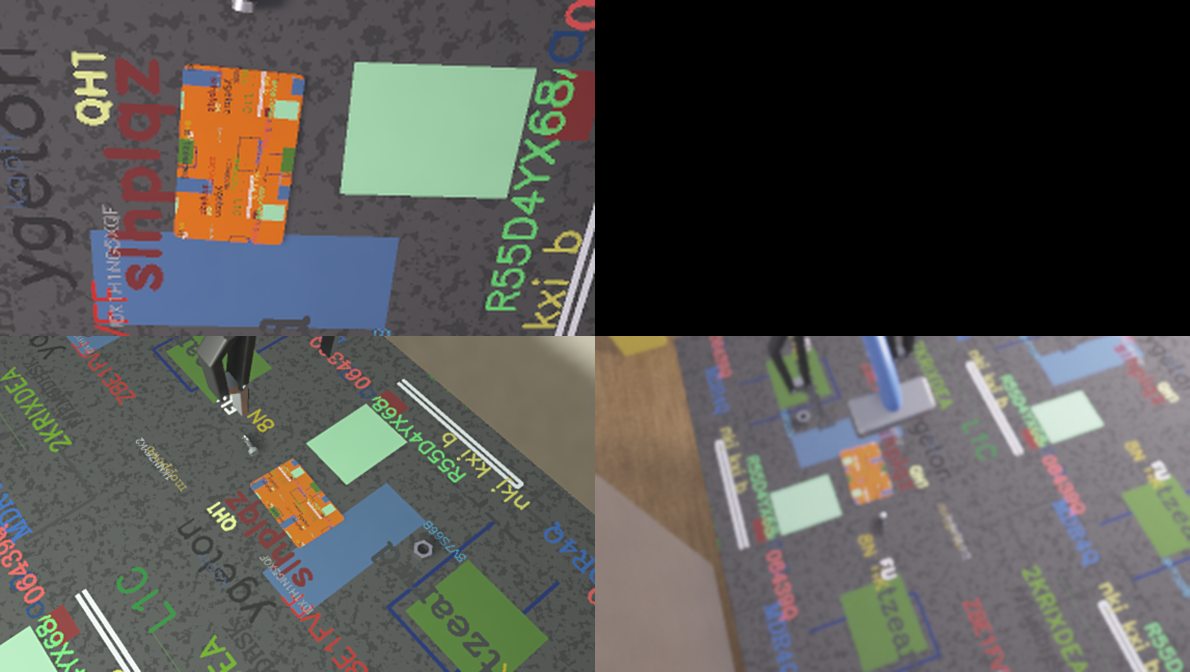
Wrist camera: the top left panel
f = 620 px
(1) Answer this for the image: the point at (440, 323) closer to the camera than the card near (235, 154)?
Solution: no
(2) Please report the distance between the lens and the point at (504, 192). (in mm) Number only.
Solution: 312
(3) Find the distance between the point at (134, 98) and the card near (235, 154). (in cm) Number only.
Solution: 5.3
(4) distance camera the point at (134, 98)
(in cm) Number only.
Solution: 27.6
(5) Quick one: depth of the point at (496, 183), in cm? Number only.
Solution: 30.9
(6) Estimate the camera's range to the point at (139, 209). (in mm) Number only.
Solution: 296
